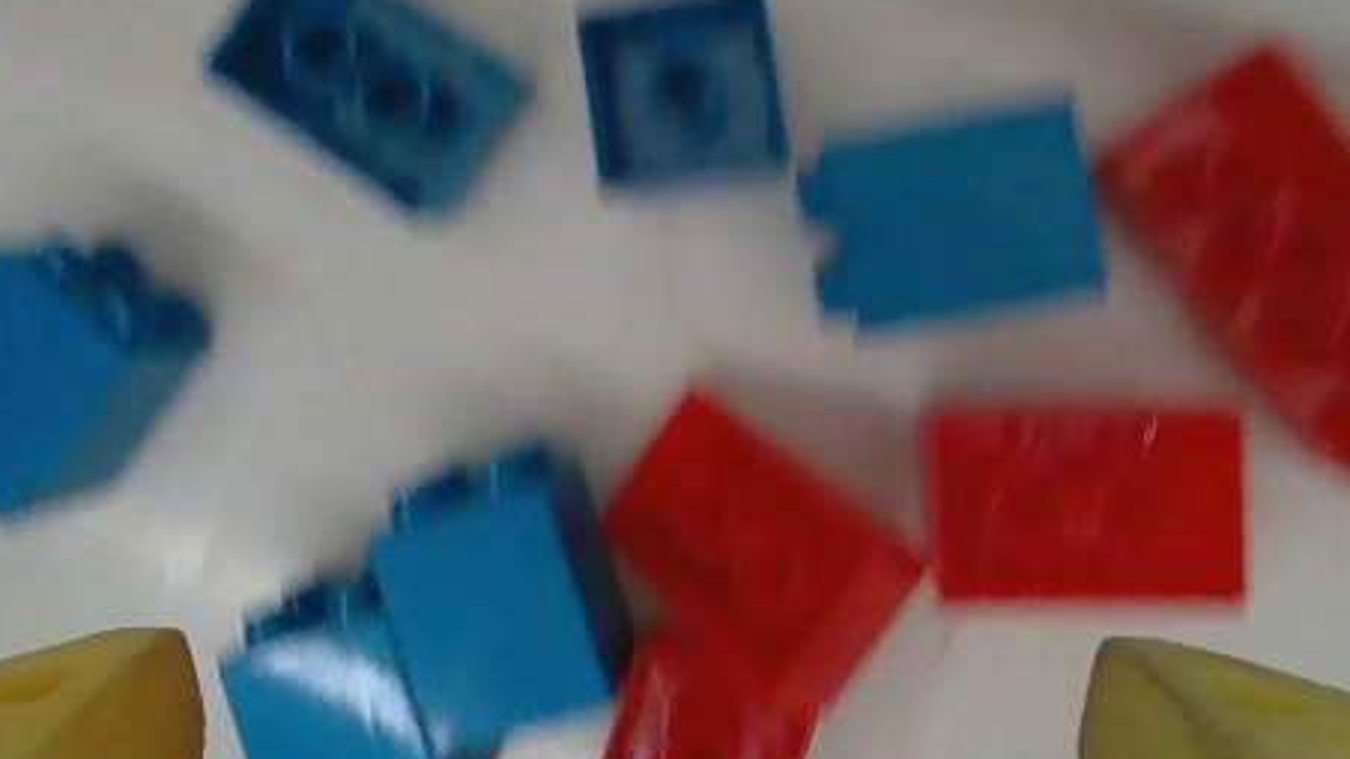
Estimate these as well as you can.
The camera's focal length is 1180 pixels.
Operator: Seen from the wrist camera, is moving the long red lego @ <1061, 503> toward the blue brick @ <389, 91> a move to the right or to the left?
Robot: Left
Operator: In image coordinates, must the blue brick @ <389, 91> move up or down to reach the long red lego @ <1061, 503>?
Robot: Down
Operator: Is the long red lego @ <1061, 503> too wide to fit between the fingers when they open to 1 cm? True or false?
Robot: True
